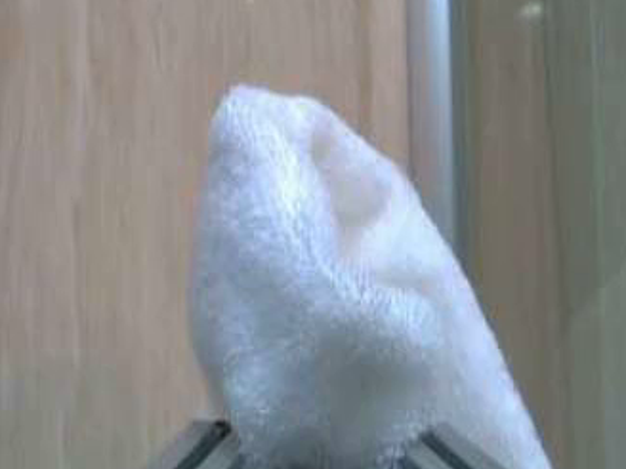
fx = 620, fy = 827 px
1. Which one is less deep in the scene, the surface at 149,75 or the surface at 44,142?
The surface at 44,142.
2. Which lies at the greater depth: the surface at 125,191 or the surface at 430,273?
The surface at 125,191.
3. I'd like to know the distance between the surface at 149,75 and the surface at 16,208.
9.5 cm.
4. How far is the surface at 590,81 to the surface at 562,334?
15.5 cm.
